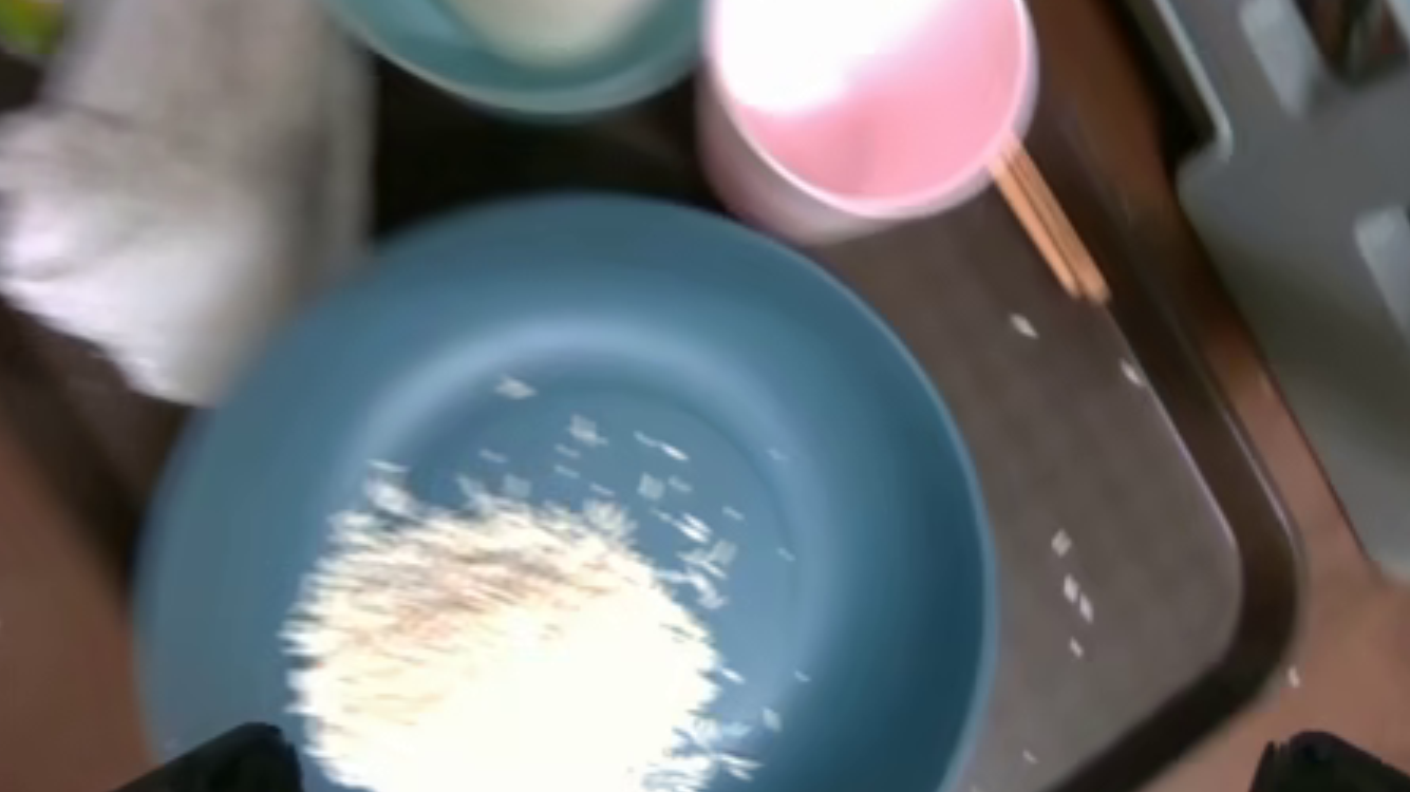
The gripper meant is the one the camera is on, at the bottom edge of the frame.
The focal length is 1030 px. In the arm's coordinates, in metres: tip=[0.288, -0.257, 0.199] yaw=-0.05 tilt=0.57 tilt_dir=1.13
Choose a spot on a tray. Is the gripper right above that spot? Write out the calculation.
Tray: pixel (1123, 473)
Going straight down, the gripper lands at: (609, 589)
Offset right in the picture ≈ 0.163 m
Offset up in the picture ≈ 0.034 m
Picture right, in the arm's axes = (cos(yaw), sin(yaw)) = (cos(-0.05), sin(-0.05)) = (0.999, -0.050)
Picture up, in the arm's axes = (-sin(yaw), cos(yaw)) = (0.050, 0.999)
Move = offset right × picture right + offset up × picture up = 0.163 × (0.999, -0.050) + 0.034 × (0.050, 0.999) = (0.165, 0.026) m
Target = tip + move = (0.288, -0.257) + (0.165, 0.026) = (0.453, -0.231) m
Distance to move = √(0.165² + 0.026²) = 0.167 m
Lined up (within 0.02 m)? 0.167 ≥ 0.02, so no
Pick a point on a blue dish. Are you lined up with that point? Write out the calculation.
Blue dish: pixel (679, 331)
Going straight down, the gripper lands at: (609, 589)
Offset right in the picture ≈ 0.017 m
Offset up in the picture ≈ 0.072 m
Picture right, in the arm's axes = (cos(yaw), sin(yaw)) = (cos(-0.05), sin(-0.05)) = (0.999, -0.050)
Picture up, in the arm's axes = (-sin(yaw), cos(yaw)) = (0.050, 0.999)
Move = offset right × picture right + offset up × picture up = 0.017 × (0.999, -0.050) + 0.072 × (0.050, 0.999) = (0.021, 0.071) m
Target = tip + move = (0.288, -0.257) + (0.021, 0.071) = (0.309, -0.186) m
Distance to move = √(0.021² + 0.071²) = 0.074 m
Lined up (within 0.02 m)? 0.074 ≥ 0.02, so no
